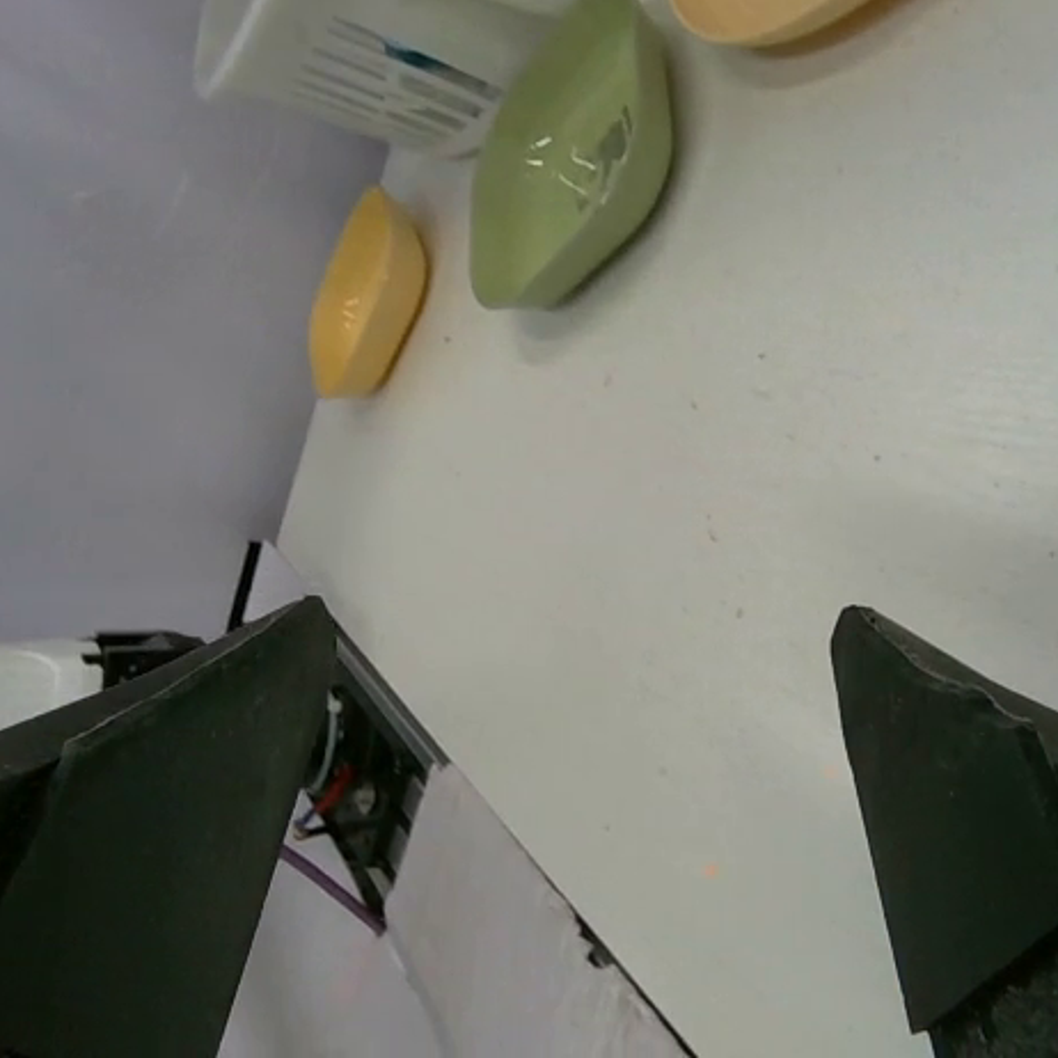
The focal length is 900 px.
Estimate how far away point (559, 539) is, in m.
0.413
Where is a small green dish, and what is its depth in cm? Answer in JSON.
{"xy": [580, 143], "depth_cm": 46.7}
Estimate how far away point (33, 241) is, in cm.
68.6
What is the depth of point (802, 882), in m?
0.263
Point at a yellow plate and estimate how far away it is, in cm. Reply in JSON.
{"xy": [747, 3], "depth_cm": 36.8}
